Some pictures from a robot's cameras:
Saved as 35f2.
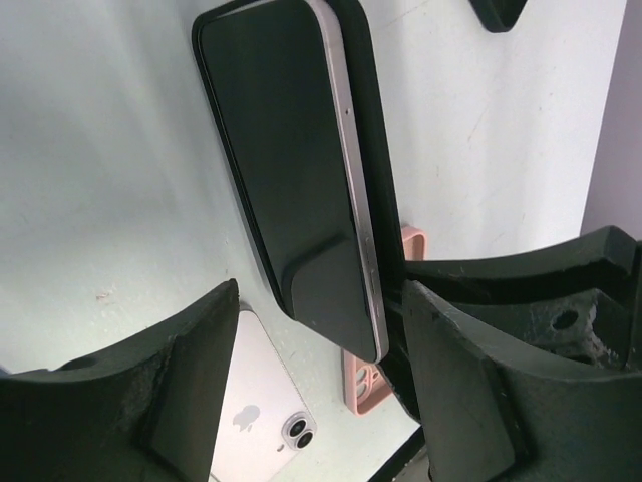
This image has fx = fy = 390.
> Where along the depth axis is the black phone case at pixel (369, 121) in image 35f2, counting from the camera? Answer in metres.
0.122 m or so.
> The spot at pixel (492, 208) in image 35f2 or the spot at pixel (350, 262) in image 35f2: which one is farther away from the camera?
The spot at pixel (492, 208) in image 35f2, I'd say.
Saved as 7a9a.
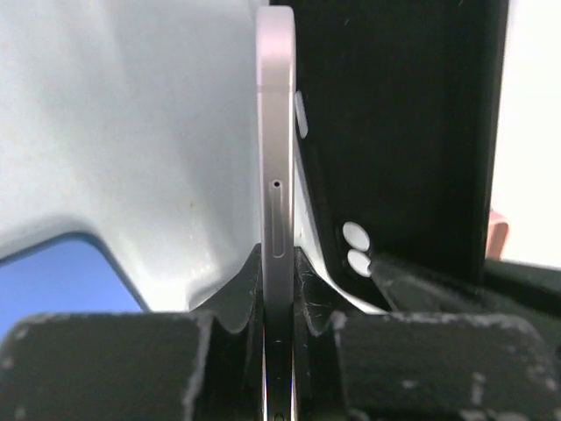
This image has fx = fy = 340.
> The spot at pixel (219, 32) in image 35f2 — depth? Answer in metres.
The depth is 0.135 m.
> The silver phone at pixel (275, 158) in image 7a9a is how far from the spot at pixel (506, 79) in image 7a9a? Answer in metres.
The distance is about 0.182 m.
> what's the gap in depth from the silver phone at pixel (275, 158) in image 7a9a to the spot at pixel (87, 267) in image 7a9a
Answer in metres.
That's about 0.067 m.
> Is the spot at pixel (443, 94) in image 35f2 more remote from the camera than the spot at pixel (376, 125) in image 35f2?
Yep
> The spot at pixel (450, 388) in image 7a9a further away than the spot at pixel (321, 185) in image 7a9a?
Nope
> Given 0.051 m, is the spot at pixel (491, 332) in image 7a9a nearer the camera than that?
Yep
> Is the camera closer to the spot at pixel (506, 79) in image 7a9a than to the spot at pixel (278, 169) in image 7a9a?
Nope
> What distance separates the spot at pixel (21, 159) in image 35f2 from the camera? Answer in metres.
Looks like 0.132 m.
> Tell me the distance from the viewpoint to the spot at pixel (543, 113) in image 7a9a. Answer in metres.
It's 0.213 m away.
